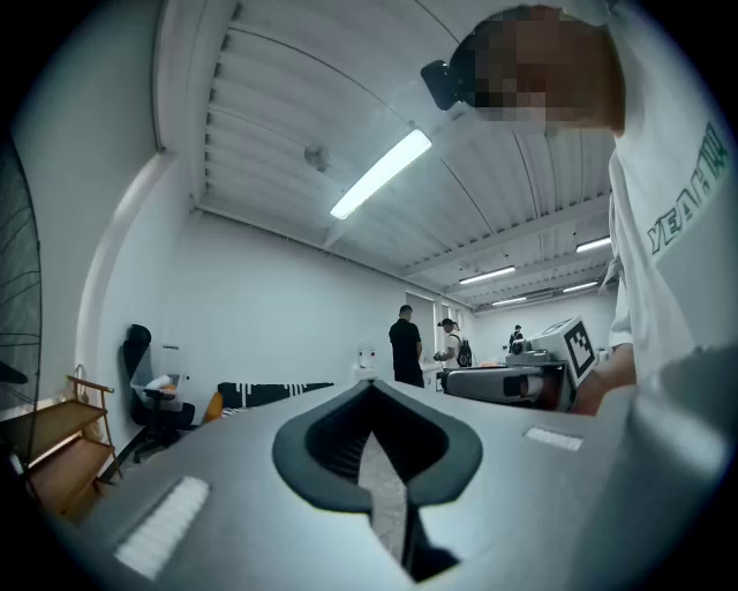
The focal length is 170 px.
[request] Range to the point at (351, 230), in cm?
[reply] About 254 cm.
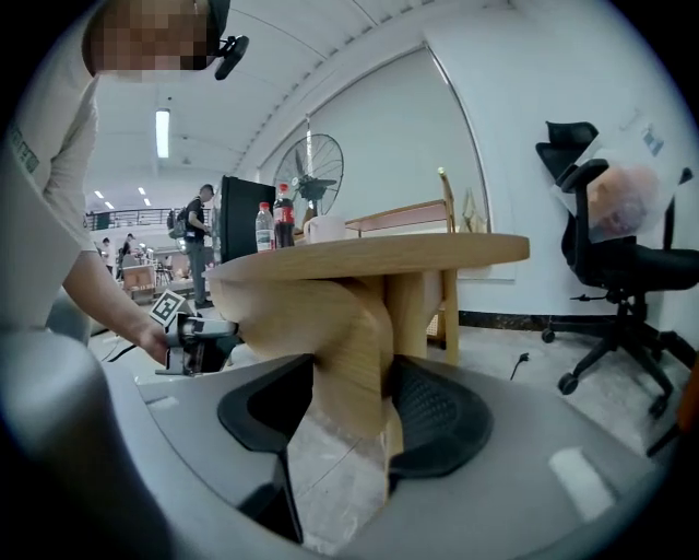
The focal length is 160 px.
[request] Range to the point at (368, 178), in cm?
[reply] About 136 cm.
